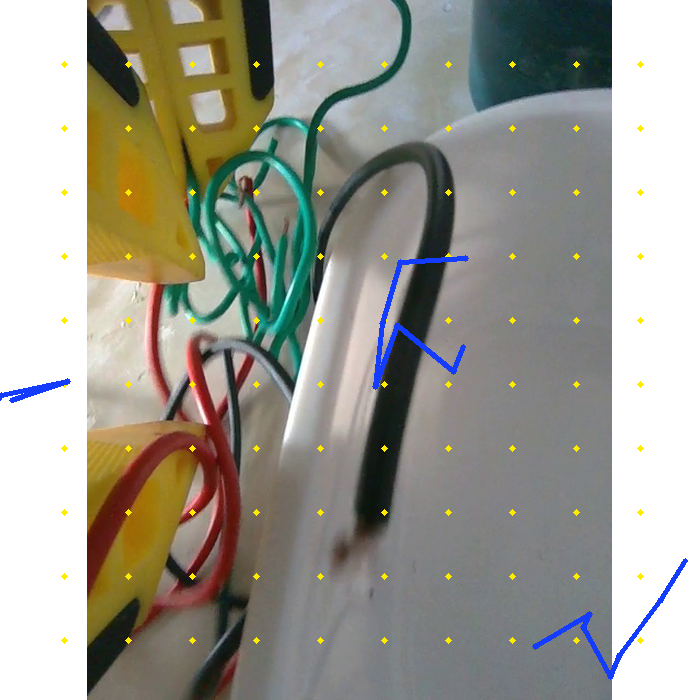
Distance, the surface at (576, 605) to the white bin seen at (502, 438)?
~1.7 inches
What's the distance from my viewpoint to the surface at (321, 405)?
About 2.7 inches from the camera.
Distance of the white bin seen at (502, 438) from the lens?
The camera is 4.8 inches from the white bin seen at (502, 438).
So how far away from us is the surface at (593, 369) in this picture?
Approximately 4.9 inches.
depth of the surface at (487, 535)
It's 4.4 inches away.
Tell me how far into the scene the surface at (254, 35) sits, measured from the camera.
That's 3.9 inches.
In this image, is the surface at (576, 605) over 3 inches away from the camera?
Yes
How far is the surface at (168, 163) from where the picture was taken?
It's roughly 2.9 inches from the lens.
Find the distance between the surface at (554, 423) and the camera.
Maybe 4.8 inches.
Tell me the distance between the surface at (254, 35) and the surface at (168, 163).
2.0 inches or so.
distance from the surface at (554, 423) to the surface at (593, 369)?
Straight line: 0.8 inches.
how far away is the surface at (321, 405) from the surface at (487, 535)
Somewhere around 2.8 inches.
